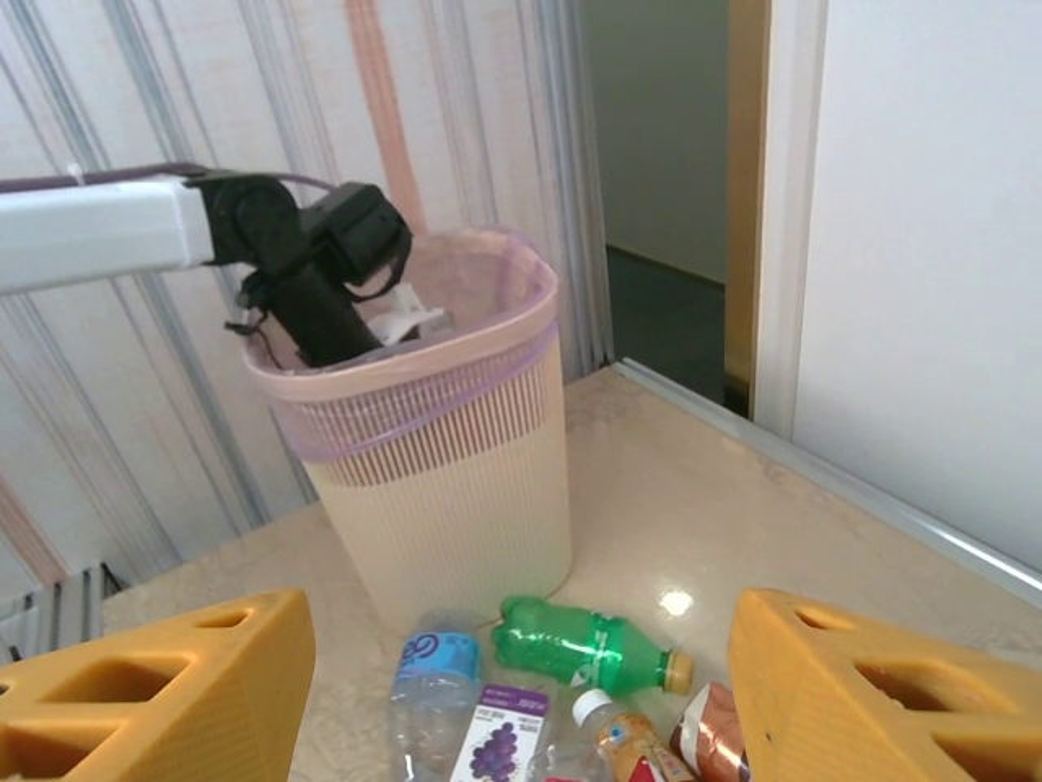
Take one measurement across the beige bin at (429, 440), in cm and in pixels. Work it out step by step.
True size ~ 21.3 cm
Opposite edges: (323, 501), (560, 375)
Size in pixels = sqrt((560 - 323)**2 + (501 - 375)**2) = 268 px
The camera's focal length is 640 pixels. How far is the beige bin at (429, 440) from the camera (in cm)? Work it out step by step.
Depth = focal length * true size / size in pixels = 640 * 21.3 / 268 = 50.9 cm
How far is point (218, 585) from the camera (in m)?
0.70
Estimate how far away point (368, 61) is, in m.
0.71
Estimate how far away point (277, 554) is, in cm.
72.5
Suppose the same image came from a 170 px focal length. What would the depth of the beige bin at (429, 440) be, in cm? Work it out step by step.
Depth = focal length * true size / size in pixels = 170 * 21.3 / 268 = 13.5 cm
